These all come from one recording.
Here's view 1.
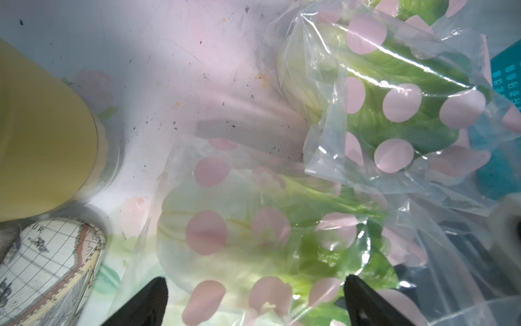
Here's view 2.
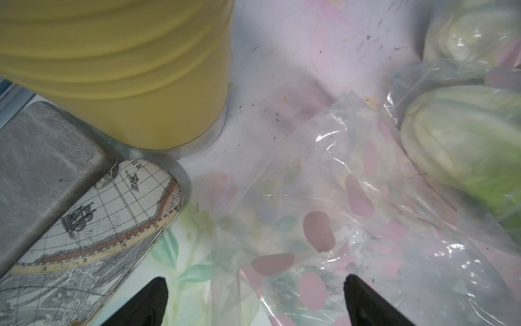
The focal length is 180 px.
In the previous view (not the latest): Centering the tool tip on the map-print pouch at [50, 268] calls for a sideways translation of 6.7 in left.
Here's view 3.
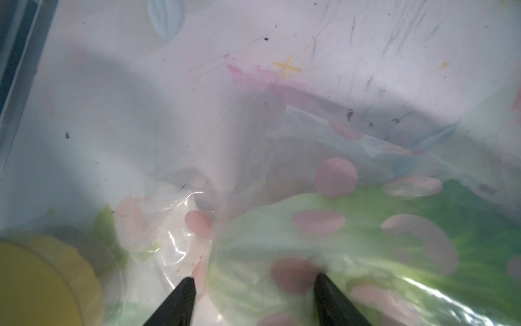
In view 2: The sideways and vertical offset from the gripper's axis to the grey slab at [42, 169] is 6.0 in left and 1.3 in up.
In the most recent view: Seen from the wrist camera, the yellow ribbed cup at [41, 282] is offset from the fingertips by 4.8 in left.
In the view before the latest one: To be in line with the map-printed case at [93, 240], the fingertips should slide 4.6 in left.
